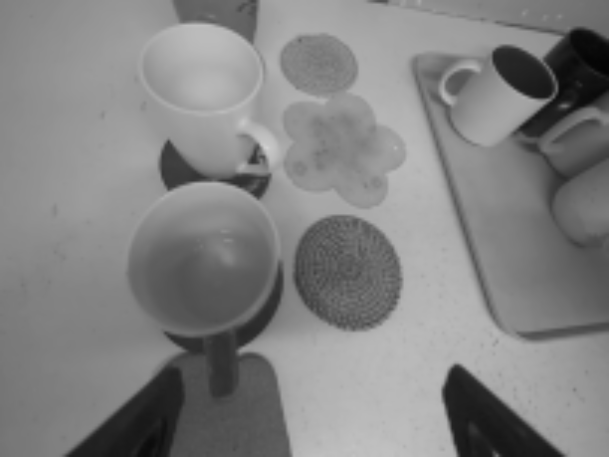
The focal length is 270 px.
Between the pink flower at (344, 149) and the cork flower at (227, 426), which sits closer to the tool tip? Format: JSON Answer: {"estimate": "cork flower"}
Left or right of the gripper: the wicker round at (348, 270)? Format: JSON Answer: {"estimate": "right"}
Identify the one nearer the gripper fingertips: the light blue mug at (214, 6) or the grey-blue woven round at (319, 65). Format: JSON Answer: {"estimate": "light blue mug"}
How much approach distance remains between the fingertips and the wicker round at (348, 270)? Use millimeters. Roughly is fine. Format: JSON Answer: {"estimate_mm": 157}
